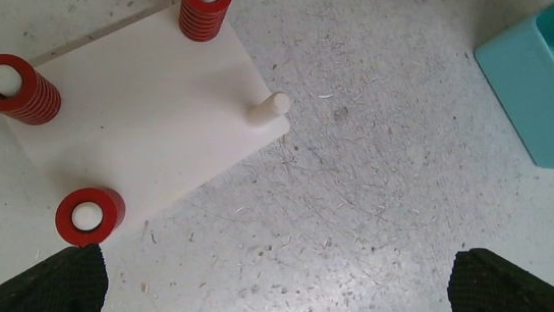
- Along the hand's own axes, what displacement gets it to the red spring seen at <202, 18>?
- Left by 5.0 centimeters, up by 2.8 centimeters and forward by 17.8 centimeters
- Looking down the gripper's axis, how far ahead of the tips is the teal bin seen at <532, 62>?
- 24.1 centimeters
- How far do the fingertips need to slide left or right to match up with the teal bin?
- Right by 20.1 centimeters
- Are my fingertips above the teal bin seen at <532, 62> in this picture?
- No
